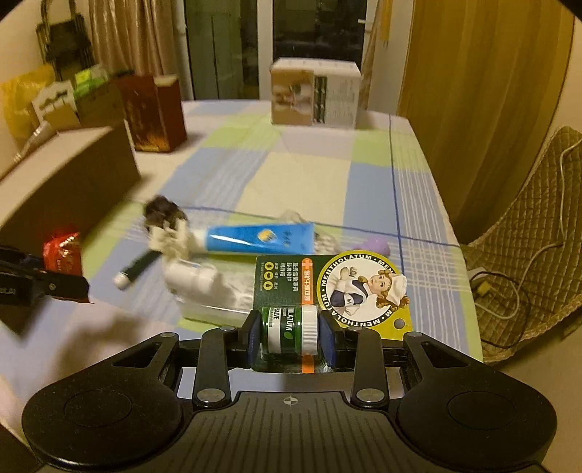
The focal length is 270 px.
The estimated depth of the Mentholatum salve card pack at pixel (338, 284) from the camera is 15 cm.
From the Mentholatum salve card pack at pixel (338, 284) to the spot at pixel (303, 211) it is 21 cm.
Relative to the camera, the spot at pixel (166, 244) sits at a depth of 25 cm.
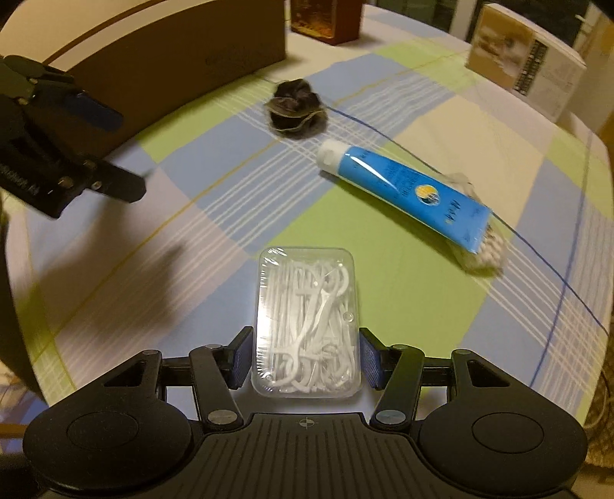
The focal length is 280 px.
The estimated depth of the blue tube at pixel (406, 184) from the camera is 18 cm.
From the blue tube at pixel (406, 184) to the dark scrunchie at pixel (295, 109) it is 11 cm.
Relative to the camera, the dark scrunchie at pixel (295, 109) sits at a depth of 22 cm.
